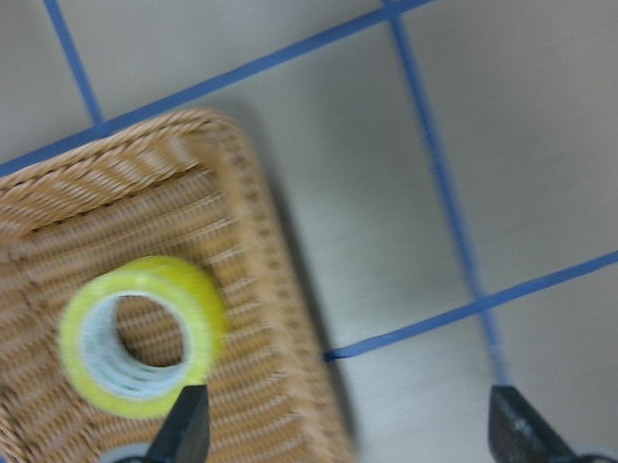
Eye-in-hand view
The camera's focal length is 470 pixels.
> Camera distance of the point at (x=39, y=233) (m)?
Roughly 0.344 m.
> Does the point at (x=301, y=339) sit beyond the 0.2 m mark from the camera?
Yes
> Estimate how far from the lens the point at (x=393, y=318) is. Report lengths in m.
It's 0.358 m away.
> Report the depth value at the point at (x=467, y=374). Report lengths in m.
Approximately 0.364 m.
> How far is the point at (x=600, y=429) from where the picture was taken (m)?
Maybe 0.368 m.
